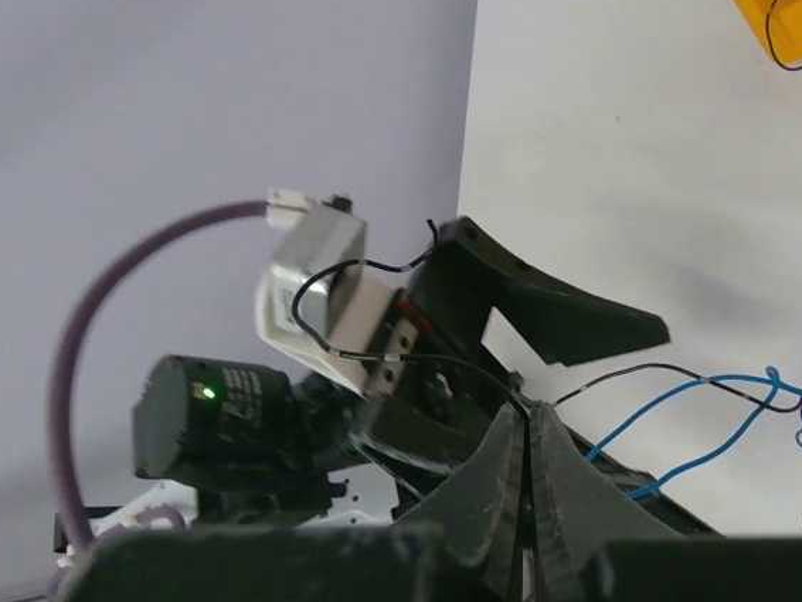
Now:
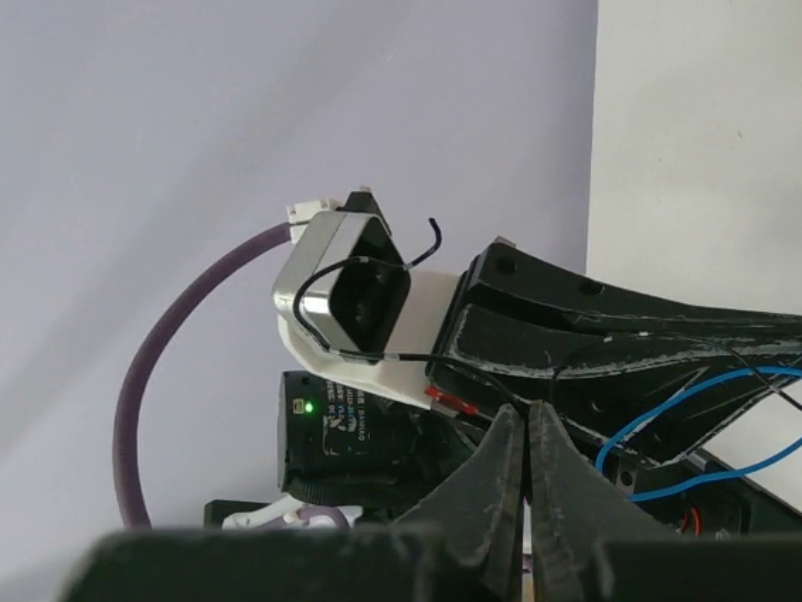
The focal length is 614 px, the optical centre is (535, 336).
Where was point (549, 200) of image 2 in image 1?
[419, 167]
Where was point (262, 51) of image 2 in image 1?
out of view
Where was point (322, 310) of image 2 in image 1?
moved
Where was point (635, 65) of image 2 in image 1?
[517, 37]
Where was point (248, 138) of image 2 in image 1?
[59, 59]
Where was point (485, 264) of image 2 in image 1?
moved
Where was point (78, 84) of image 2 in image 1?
out of view
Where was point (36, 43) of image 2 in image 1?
out of view
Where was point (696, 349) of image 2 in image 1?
moved
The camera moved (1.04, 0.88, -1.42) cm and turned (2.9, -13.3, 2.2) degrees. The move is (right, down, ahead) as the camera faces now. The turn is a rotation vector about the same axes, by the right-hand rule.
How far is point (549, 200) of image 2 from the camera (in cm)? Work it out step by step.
In image 1: (419, 167)
Lens distortion: small
Corrected for the turn = (419, 167) rotated by (-2.9, 13.3, -2.2) degrees = (558, 204)
Parallax in x = 558 - 549 = 9 px, too small to triangulate
Estimated depth ≈ 82.0 cm
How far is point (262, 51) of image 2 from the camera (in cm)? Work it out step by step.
In image 1: out of view, so can't triangulate
Estimated depth ≈ 67.4 cm
